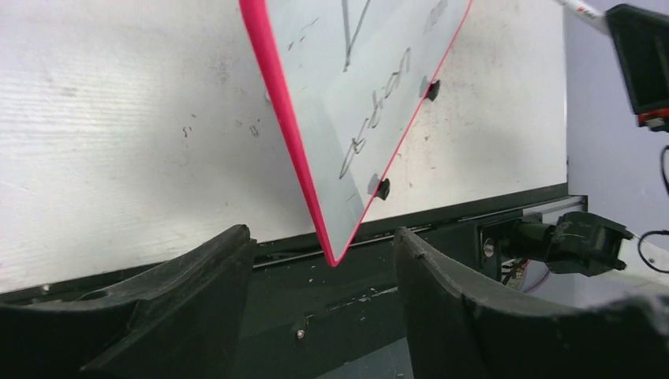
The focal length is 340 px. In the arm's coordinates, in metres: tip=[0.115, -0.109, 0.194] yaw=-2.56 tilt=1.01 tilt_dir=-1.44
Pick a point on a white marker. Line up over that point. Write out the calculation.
White marker: at (591, 16)
Spot straight below the gripper: (207, 208)
Offset right in the picture ≈ 0.253 m
Offset up in the picture ≈ 0.161 m
Picture right, in the arm's axes = (cos(yaw), sin(yaw)) = (cos(-2.56), sin(-2.56)) = (-0.836, -0.549)
Picture up, in the arm's axes = (-sin(yaw), cos(yaw)) = (0.549, -0.836)
Move = offset right × picture right + offset up × picture up = 0.253 × (-0.836, -0.549) + 0.161 × (0.549, -0.836) = (-0.123, -0.273) m
Goal = tip + move = (0.115, -0.109) + (-0.123, -0.273) = (-0.008, -0.382) m
Distance to move = √((-0.123)² + (-0.273)²) = 0.299 m
Lined up already (within 0.02 m)? 0.299 ≥ 0.02, so no
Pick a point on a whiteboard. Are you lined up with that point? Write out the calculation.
Whiteboard: at (352, 53)
Spot straight below the gripper: (207, 208)
Offset right in the picture ≈ 0.017 m
Offset up in the picture ≈ 0.081 m
Picture right, in the arm's axes = (cos(yaw), sin(yaw)) = (cos(-2.56), sin(-2.56)) = (-0.836, -0.549)
Picture up, in the arm's axes = (-sin(yaw), cos(yaw)) = (0.549, -0.836)
Move = offset right × picture right + offset up × picture up = 0.017 × (-0.836, -0.549) + 0.081 × (0.549, -0.836) = (0.030, -0.077) m
Goal = tip + move = (0.115, -0.109) + (0.030, -0.077) = (0.145, -0.186) m
Distance to move = √(0.030² + (-0.077)²) = 0.083 m
Lined up (within 0.02 m)? 0.083 ≥ 0.02, so no
